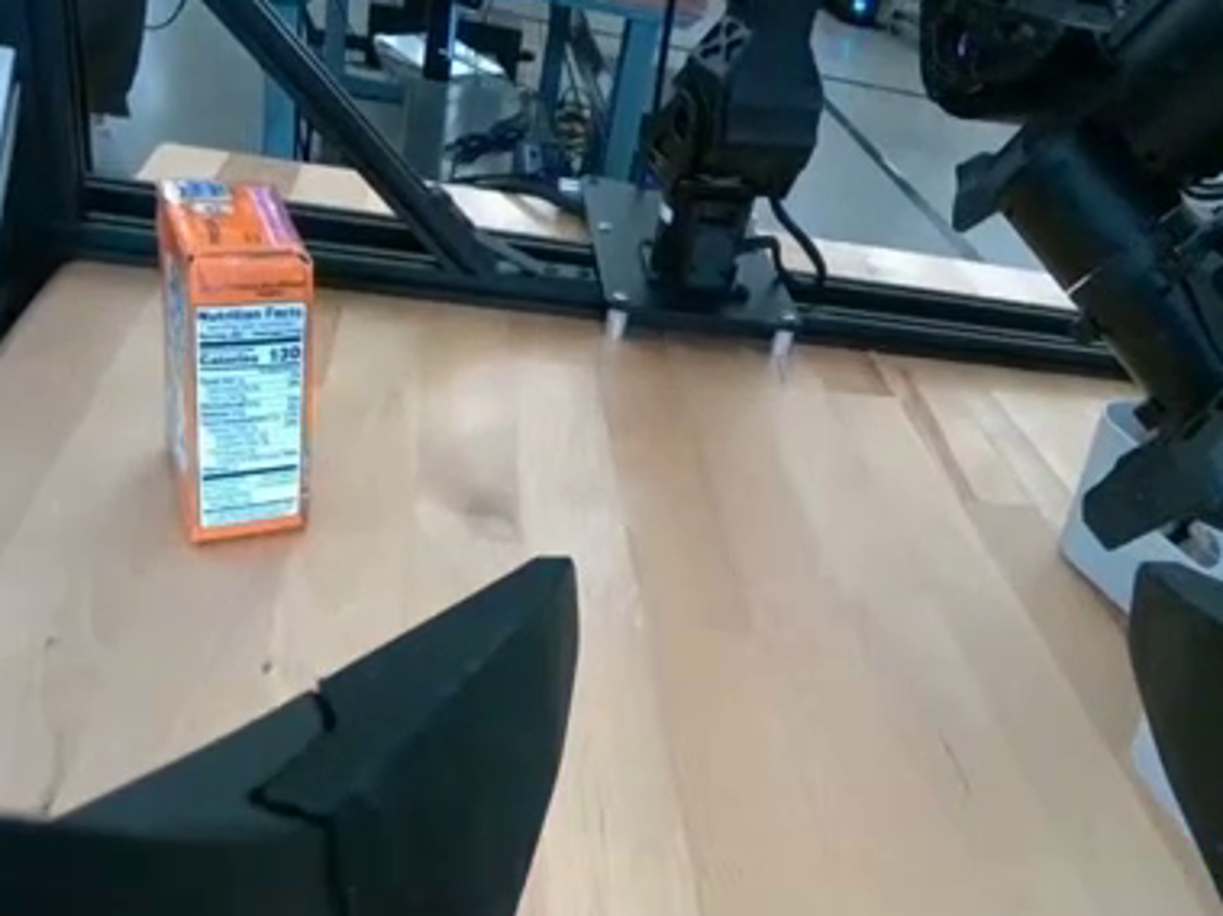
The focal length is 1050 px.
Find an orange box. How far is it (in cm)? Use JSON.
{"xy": [233, 366], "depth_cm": 37.2}
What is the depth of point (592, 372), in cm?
59.3
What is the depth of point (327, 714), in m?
0.070
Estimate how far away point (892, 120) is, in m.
4.637
